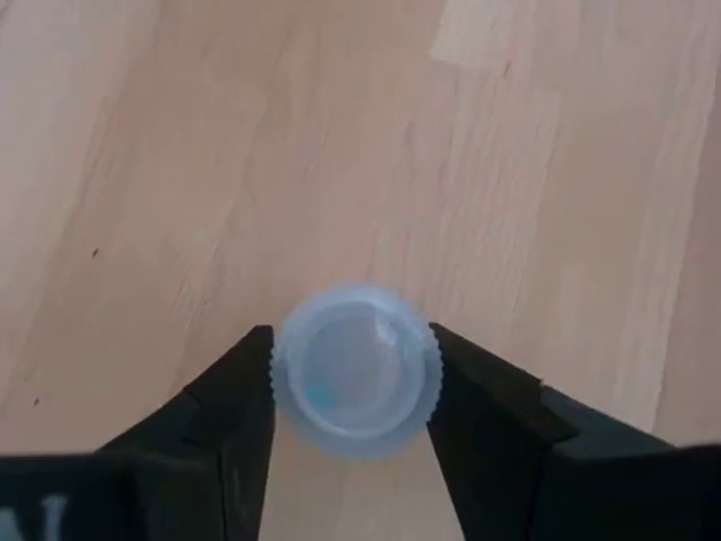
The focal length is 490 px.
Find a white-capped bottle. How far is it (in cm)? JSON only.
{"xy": [355, 368], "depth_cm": 8.9}
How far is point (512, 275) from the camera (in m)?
0.152
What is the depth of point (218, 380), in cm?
8.0
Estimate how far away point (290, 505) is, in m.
0.142
